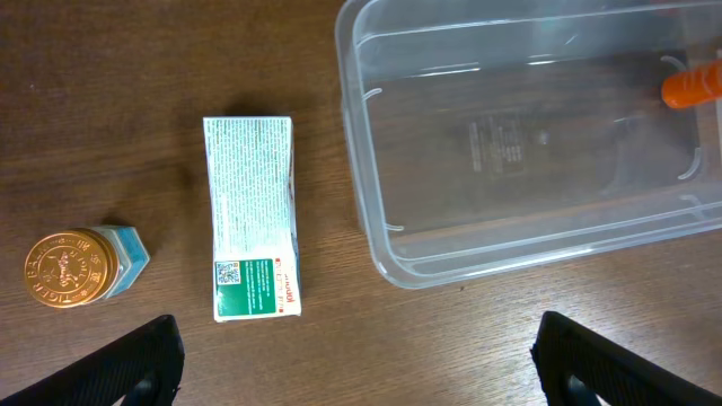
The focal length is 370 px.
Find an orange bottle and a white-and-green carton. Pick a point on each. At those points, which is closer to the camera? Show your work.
Orange bottle: at (693, 88), depth ≈ 27.2 cm
White-and-green carton: at (249, 141), depth ≈ 21.4 cm
Compare the depths: 21.4 < 27.2
Answer: white-and-green carton
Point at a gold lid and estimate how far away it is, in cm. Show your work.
Location: (71, 263)
Edges: (62, 233), (80, 304)
Apparent size = √((80 − 62)² + (304 − 233)²) = 73 px
Real size ≈ 3.6 cm
Depth = focal length × real size / apparent size = 370 × 3.6 / 73 = 18.2 cm
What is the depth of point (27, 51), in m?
0.22
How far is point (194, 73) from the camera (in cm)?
23.9
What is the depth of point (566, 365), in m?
0.08
